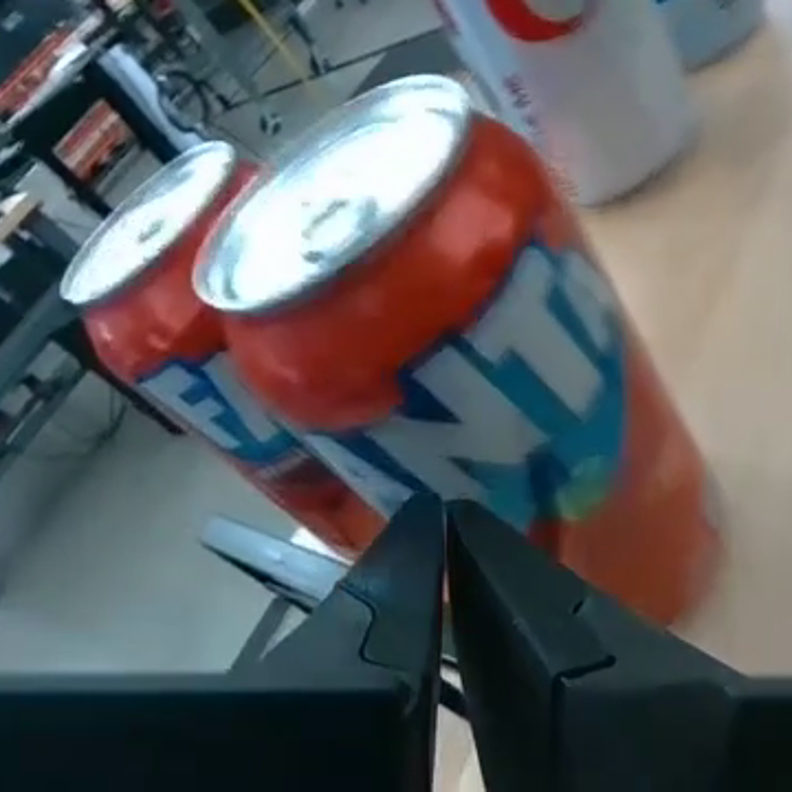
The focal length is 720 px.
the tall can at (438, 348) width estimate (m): 0.06
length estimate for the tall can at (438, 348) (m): 0.13
